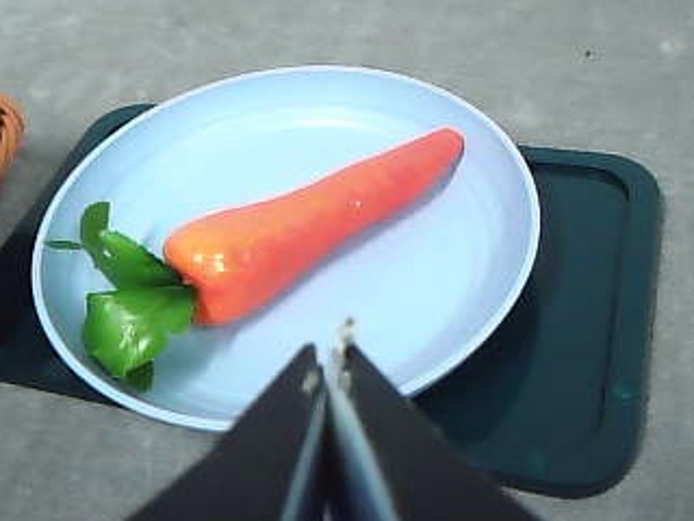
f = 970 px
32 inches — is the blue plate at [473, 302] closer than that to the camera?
Yes
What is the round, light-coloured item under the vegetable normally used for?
It is a plate, normally used for serving or holding food.
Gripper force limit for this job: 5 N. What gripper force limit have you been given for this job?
The gripper force limit is 5 N.
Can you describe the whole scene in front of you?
An orange carrot with green leaves, which looks like a toy, lies on a round light blue plate. The plate sits on top of a dark green tray or board on a grey surface. The tips of my gripper point in from the bottom, and a bit of something orange-brown shows at the left edge.
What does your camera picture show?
It shows an orange carrot with green leaves on a light blue plate, set on a dark tray or board, with my gripper tips in the foreground.
